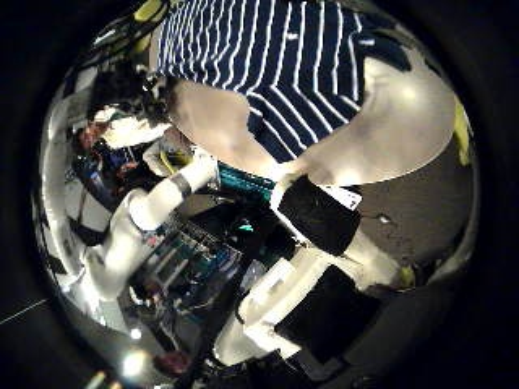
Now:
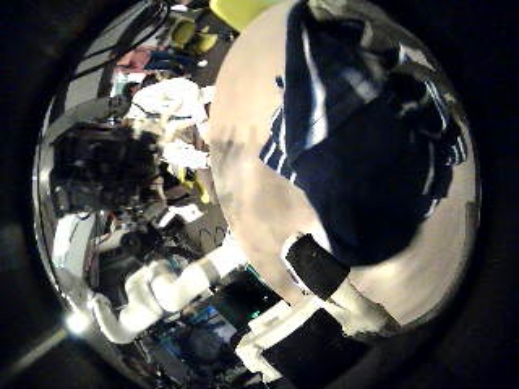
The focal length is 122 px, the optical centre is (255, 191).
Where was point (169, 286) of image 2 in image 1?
[142, 199]
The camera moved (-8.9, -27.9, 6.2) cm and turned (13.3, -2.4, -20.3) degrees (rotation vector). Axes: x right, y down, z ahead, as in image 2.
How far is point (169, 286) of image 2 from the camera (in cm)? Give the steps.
Same point in image 1: (142, 199)
Lens distortion: too large to triangulate
Depth ≈ 22.7 cm
